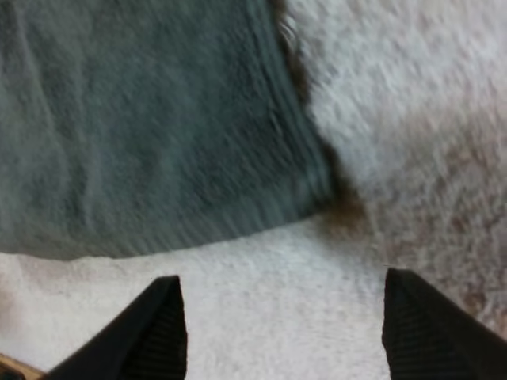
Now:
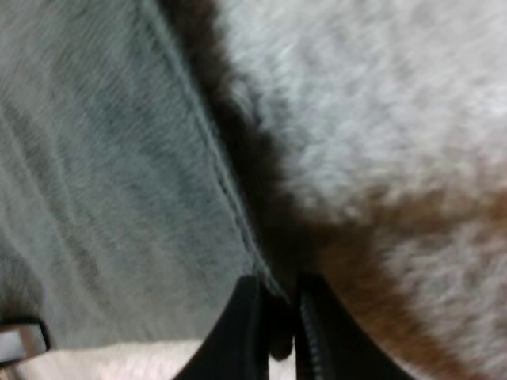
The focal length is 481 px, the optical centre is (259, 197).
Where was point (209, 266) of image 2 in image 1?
[229, 182]
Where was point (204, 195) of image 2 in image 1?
[241, 117]
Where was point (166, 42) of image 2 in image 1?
out of view
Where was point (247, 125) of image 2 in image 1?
[292, 60]
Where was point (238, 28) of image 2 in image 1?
out of view
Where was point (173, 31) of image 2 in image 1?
out of view
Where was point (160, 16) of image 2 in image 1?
out of view
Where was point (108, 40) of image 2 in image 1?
out of view
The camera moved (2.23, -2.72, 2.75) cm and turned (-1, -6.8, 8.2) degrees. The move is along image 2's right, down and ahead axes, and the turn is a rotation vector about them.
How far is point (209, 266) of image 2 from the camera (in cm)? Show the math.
Match in image 1: (229, 182)
Lens distortion: small
With the camera's turn undone = (229, 182) rotated by (1, 6.8, -8.2) degrees = (284, 174)
Parallax in y = 174 - 266 = -92 px
Pixels from centre = 174 - 197 = -23 px
Depth = (focal length · move down - pixels from centre · move ahead) / parallax = (481 · (-2.72) - (-23) · 2.75) / (-92) = (-1308.32 - (-63.25)) / (-92) = -1245.07 / (-92) = 13.5 cm
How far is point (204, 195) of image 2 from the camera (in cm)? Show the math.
Match in image 1: (241, 117)
Lens distortion: small
With the camera's turn undone = (241, 117) rotated by (1, 6.8, -8.2) degrees = (286, 108)
Parallax in y = 108 - 195 = -87 px
Pixels from centre = 108 - 197 = -89 px
Depth = (focal length · move down - pixels from centre · move ahead) / parallax = (481 · (-2.72) - (-89) · 2.75) / (-87) = (-1308.32 - (-244.75)) / (-87) = -1063.57 / (-87) = 12.2 cm
